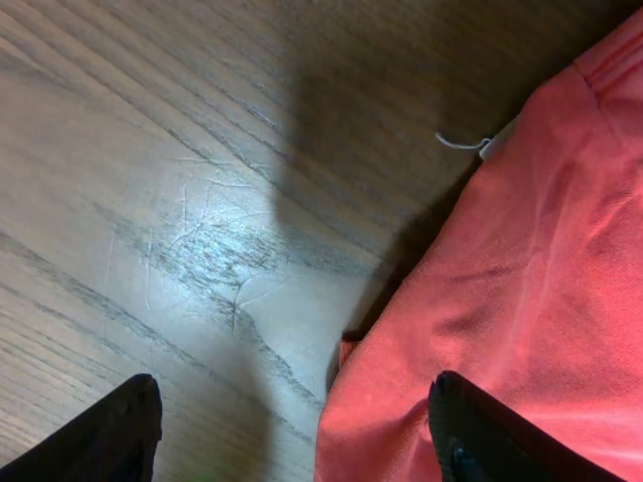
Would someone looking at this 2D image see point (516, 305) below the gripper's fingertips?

no

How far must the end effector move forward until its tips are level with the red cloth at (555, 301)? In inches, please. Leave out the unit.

2.4

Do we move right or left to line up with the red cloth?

right

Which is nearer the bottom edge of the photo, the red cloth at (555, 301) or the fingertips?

the fingertips

